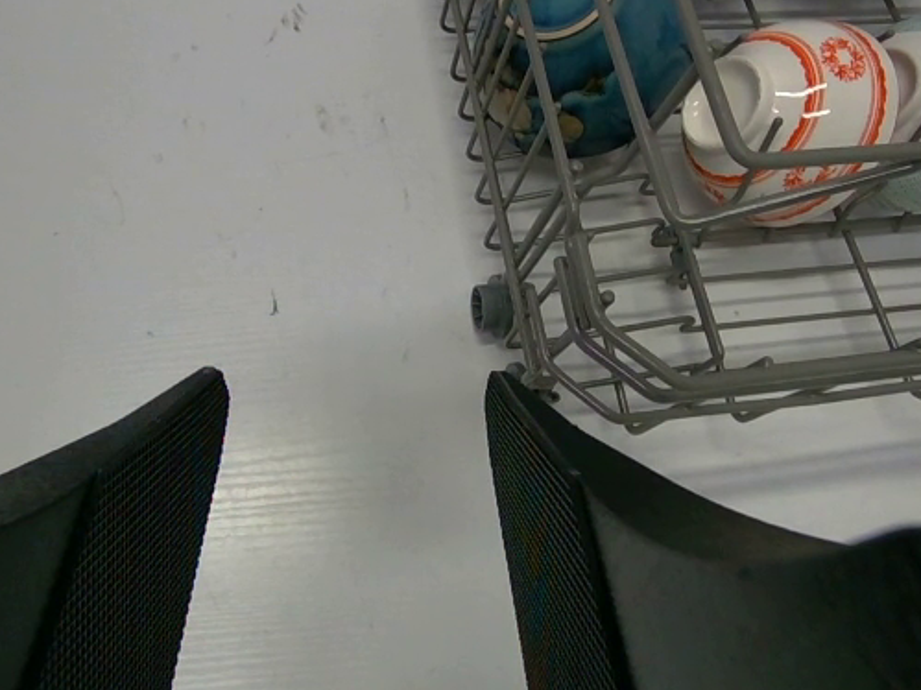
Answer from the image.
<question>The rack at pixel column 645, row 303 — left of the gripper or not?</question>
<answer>no</answer>
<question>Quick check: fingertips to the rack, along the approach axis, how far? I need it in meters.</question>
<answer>0.190 m</answer>
